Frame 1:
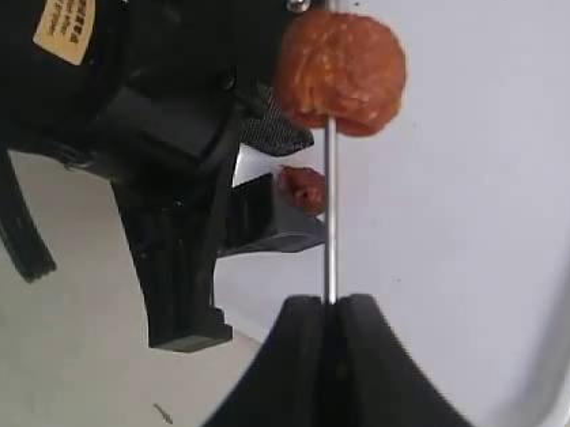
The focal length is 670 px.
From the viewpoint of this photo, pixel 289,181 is 29.9cm away.
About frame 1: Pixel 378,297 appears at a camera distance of 29.6cm.
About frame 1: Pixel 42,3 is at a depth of 17.6cm.
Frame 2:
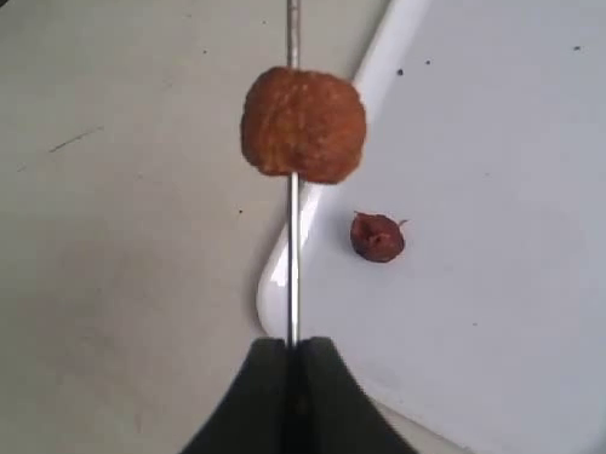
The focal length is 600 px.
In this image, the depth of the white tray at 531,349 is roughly 25.6cm.
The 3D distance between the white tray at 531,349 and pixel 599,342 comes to 2.6cm.
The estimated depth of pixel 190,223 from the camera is 38.2cm.
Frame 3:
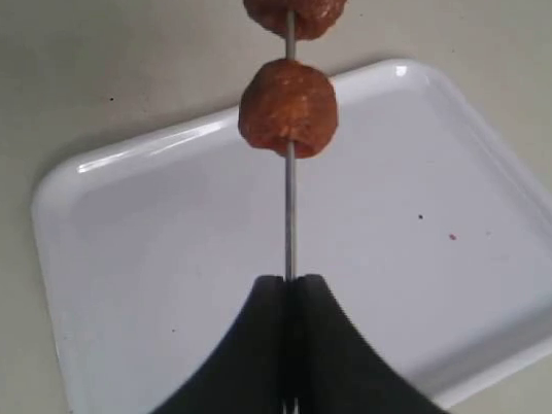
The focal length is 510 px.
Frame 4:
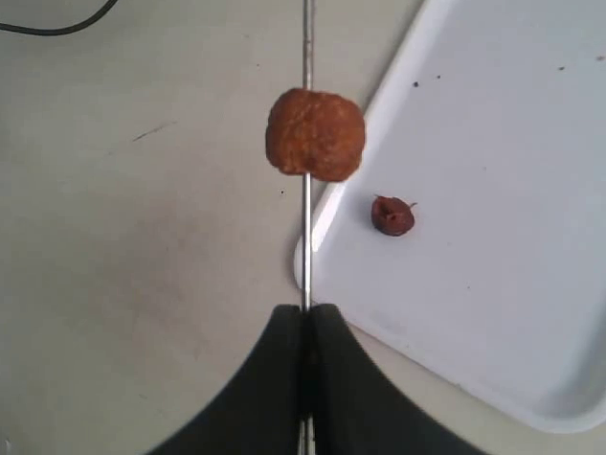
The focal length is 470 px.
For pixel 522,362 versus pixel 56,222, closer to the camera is pixel 522,362.
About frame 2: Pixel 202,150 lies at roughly 39.9cm from the camera.
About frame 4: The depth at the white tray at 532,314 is 24.7cm.
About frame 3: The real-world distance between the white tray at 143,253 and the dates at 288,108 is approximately 18.0cm.
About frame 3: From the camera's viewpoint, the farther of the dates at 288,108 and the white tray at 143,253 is the white tray.
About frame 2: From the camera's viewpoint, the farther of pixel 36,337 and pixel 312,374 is pixel 36,337.
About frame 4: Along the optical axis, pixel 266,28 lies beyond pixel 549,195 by 18.0cm.
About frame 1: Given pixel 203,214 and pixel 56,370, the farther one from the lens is pixel 56,370.
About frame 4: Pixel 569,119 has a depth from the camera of 26.8cm.
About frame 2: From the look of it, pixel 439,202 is 29.9cm from the camera.
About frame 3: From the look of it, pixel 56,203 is 28.0cm from the camera.
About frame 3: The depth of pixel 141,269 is 26.4cm.
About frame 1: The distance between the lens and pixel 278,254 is 32.2cm.
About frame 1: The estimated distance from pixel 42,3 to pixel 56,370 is 23.5cm.
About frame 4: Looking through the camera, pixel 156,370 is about 37.3cm away.
